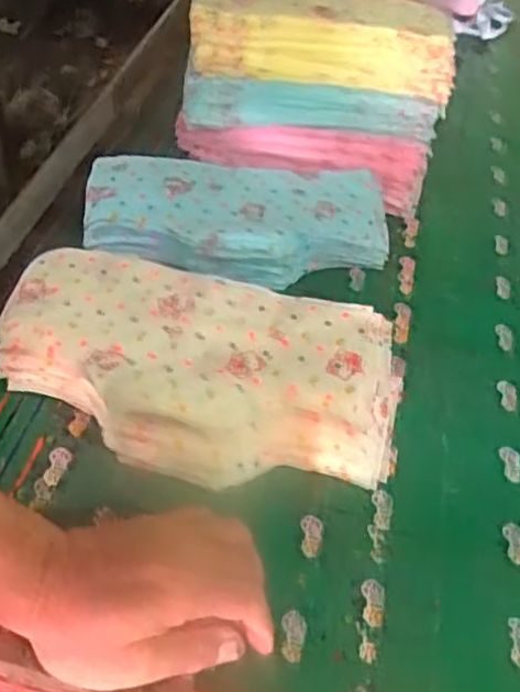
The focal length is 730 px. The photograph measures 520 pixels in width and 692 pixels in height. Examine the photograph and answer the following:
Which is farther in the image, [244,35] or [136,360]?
[244,35]

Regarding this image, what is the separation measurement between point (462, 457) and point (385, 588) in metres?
0.153

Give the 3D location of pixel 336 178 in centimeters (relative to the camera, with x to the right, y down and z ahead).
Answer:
(8.6, -18.8, 81.1)

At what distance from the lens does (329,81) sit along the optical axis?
2.668 ft

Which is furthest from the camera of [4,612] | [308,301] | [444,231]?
[444,231]

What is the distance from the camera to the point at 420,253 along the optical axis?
843 mm

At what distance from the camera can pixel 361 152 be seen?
845 mm

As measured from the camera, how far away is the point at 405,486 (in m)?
0.617

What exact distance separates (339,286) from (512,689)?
39.9 centimetres

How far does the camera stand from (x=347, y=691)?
48.2cm

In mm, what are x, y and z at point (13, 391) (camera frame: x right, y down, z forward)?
(-204, 38, 595)

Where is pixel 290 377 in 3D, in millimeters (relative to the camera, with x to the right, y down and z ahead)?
(24, 24, 578)

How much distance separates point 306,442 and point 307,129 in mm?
420

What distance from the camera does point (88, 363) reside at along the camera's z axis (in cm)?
55.9

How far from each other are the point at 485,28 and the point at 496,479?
964 millimetres

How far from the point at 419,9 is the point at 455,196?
0.764 feet

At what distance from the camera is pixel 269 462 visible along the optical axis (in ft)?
1.914

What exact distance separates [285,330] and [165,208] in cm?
21.9

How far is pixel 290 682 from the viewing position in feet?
1.570

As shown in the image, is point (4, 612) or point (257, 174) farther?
point (257, 174)

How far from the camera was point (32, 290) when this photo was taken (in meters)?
0.612

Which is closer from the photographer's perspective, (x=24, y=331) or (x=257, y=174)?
(x=24, y=331)

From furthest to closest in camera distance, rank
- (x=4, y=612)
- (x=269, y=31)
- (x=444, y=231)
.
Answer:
1. (x=444, y=231)
2. (x=269, y=31)
3. (x=4, y=612)
